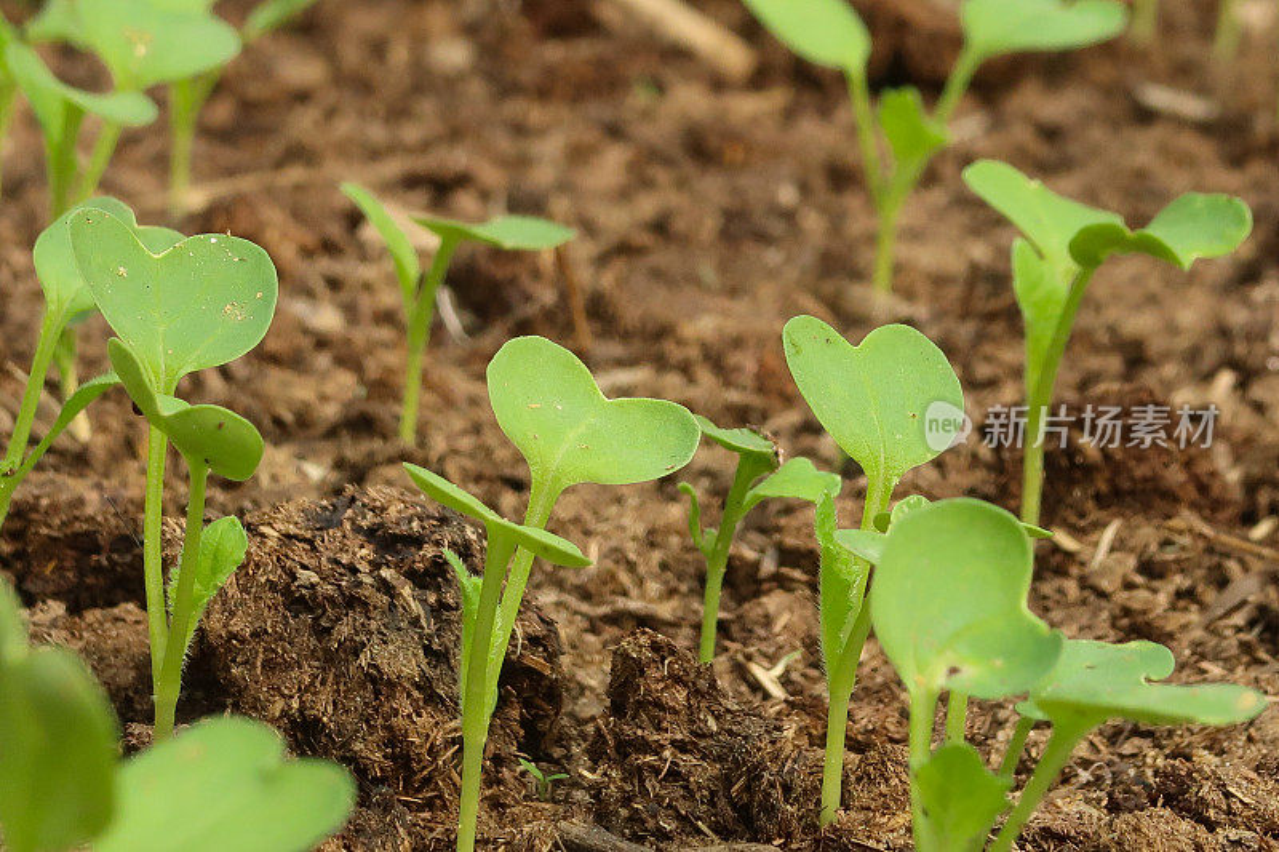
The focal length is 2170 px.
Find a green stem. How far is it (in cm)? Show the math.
Position in the image: (181, 605)
Endpoints: (162, 739), (200, 461)
Size in pixels = √((200 - 162)² + (739 - 461)²) = 281 px
Physical size ≈ 2.7 cm
Distance = focal length · physical size / size in pixels = 2170 · 2.7 / 281 = 20.9 cm
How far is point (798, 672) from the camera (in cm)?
24.5
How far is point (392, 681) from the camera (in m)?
0.214
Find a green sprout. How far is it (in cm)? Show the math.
Position in the image: (152, 363)
Endpoints: (171, 732), (176, 243)
Size in pixels = √((176 - 171)² + (732 - 243)²) = 489 px
Physical size ≈ 4.7 cm
Distance = focal length · physical size / size in pixels = 2170 · 4.7 / 489 = 20.9 cm
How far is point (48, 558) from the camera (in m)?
0.241
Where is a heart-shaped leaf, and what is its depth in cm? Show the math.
Position in the image: (1131, 691)
Endpoints: (1035, 688), (1265, 700)
Size in pixels = √((1265 - 1035)² + (700 - 688)²) = 230 px
Physical size ≈ 2.0 cm
Distance = focal length · physical size / size in pixels = 2170 · 2.0 / 230 = 18.9 cm
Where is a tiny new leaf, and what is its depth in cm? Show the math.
Position in the image: (582, 421)
Endpoints: (488, 379), (683, 465)
Size in pixels = √((683 - 488)² + (465 - 379)²) = 213 px
Physical size ≈ 2.0 cm
Distance = focal length · physical size / size in pixels = 2170 · 2.0 / 213 = 20.4 cm
